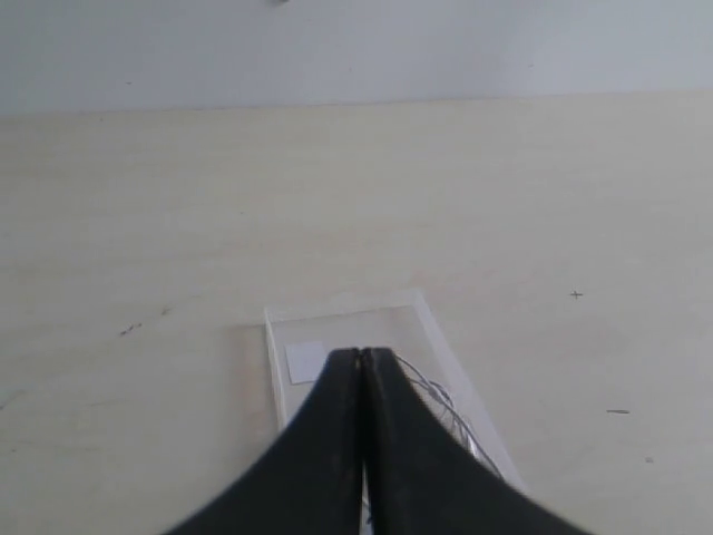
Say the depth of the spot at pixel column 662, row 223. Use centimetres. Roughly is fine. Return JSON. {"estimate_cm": 52}
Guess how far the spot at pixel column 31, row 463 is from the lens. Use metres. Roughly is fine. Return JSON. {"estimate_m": 0.28}
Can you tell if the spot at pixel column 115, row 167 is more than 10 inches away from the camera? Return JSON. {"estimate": true}
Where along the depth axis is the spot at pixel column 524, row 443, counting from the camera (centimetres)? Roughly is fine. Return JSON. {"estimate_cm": 31}
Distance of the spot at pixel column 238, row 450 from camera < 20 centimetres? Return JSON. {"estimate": false}
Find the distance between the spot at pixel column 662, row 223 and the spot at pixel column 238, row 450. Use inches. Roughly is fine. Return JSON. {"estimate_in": 17}
